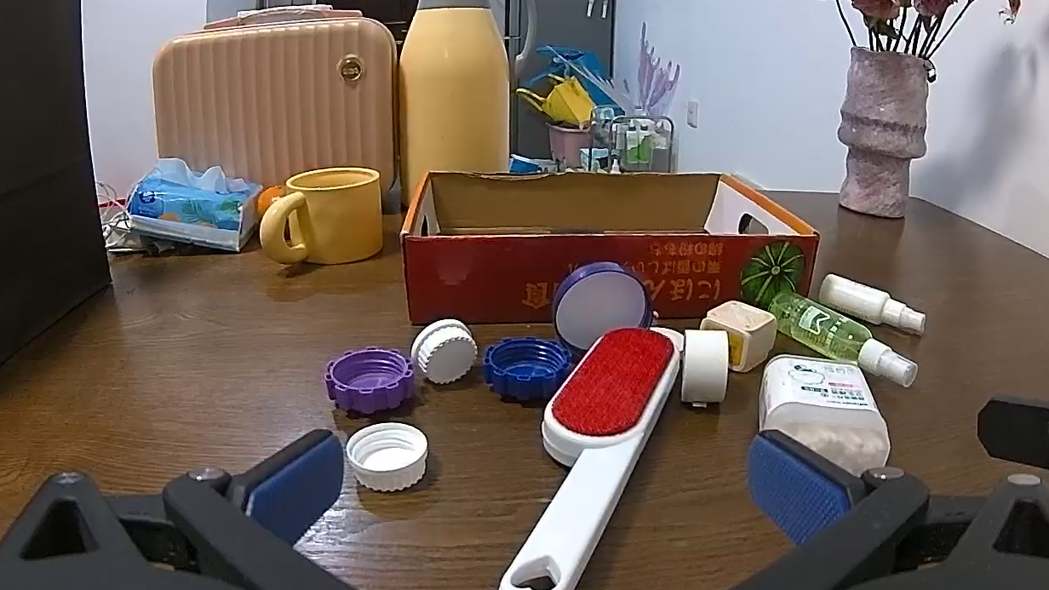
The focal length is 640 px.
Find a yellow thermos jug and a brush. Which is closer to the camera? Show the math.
Yellow thermos jug: at (453, 63), depth ≈ 71.1 cm
Brush: at (599, 420), depth ≈ 31.5 cm
Comparison: 31.5 < 71.1
Closer to the camera: brush
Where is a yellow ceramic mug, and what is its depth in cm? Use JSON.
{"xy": [329, 205], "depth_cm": 57.3}
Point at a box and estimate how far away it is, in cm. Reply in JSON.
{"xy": [490, 247], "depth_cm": 45.5}
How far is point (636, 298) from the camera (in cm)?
42.6
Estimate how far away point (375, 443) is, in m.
0.31
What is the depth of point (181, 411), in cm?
34.7
